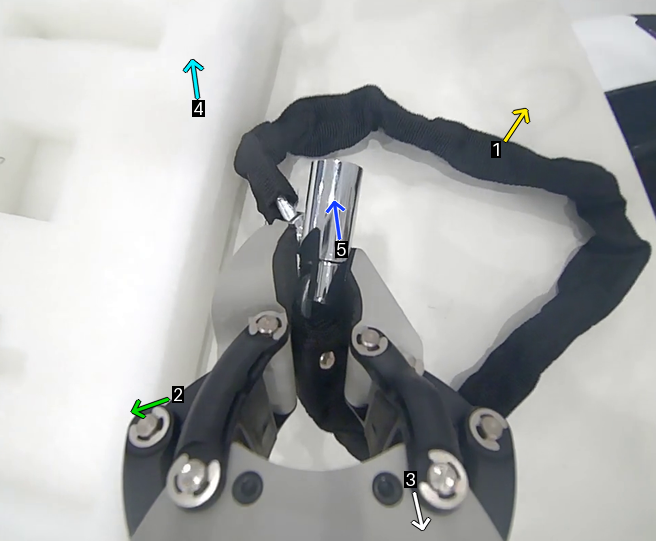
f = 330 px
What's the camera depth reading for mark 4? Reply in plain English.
I'd estimate 15.3cm.

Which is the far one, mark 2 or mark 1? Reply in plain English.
That's mark 1.

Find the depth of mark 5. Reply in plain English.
About 11.7cm.

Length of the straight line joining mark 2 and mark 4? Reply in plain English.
That's roughly 16.3cm.

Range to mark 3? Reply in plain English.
Approximately 5.5cm.

